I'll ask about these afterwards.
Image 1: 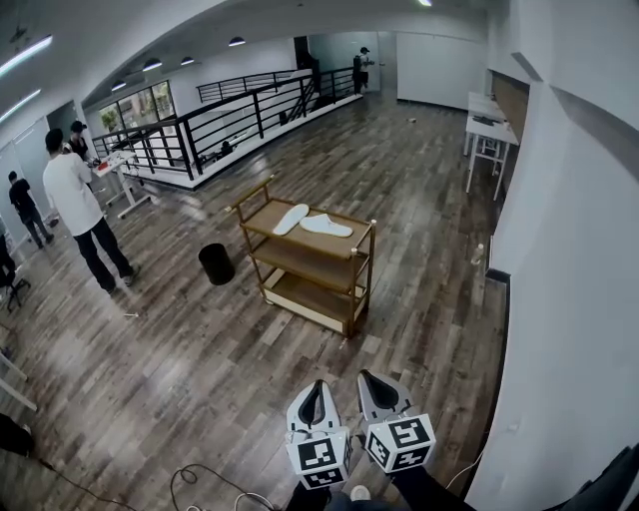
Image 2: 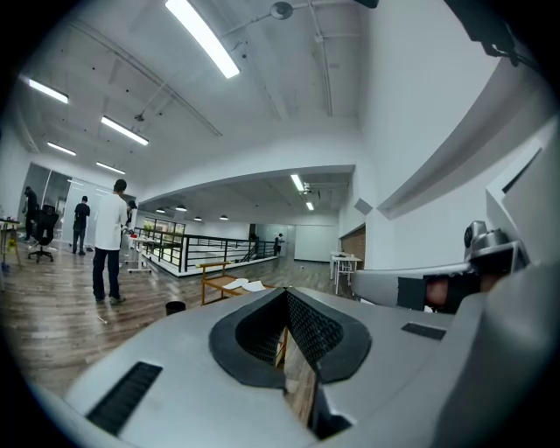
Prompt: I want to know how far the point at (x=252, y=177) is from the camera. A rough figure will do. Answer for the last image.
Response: 7 feet.

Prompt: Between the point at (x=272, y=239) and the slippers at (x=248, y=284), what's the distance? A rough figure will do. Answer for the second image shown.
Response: 19 feet.

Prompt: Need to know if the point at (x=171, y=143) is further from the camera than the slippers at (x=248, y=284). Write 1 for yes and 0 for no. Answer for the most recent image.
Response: 1

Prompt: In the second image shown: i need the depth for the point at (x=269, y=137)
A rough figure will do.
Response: 7 feet.

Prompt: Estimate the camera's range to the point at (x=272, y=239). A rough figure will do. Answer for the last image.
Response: 22 feet.

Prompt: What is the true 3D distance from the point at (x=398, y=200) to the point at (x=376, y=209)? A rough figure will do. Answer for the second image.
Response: 1 foot.

